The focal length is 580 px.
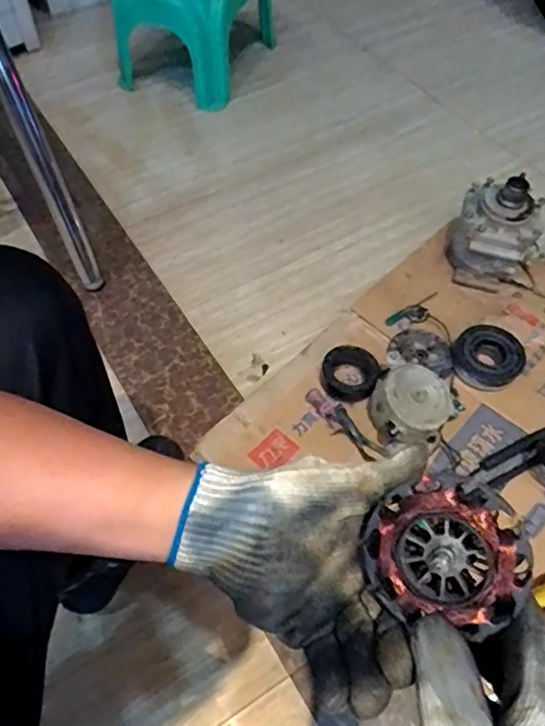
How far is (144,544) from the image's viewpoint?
31.5cm

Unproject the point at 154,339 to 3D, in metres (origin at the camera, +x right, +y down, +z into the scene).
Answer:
(-0.195, -0.039, 0.960)

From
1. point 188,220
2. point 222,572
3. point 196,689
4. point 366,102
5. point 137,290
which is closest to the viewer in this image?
point 222,572

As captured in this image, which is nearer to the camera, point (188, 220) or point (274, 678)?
point (274, 678)

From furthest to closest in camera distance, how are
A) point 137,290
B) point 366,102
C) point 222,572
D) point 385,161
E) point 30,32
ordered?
point 30,32, point 366,102, point 385,161, point 137,290, point 222,572

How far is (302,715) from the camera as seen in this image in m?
0.66

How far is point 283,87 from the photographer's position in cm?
147.5

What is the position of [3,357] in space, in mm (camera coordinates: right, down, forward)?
(-166, -3, 355)

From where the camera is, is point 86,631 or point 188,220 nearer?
point 86,631

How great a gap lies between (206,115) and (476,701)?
1.38 m

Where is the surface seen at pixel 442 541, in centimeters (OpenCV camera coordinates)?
(8.4, 8.8, 28.6)

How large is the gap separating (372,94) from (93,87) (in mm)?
697

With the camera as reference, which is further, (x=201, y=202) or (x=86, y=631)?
(x=201, y=202)

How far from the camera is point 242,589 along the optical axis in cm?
31.5

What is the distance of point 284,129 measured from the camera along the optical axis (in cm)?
134.1

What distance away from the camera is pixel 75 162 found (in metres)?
1.19

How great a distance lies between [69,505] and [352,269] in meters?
0.85

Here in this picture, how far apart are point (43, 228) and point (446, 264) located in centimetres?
76.7

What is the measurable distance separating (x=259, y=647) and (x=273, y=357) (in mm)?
432

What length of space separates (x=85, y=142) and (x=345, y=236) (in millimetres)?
595

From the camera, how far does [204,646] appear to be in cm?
70.1

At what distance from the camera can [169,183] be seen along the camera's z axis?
1.23m

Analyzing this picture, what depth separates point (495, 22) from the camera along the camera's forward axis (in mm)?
1719
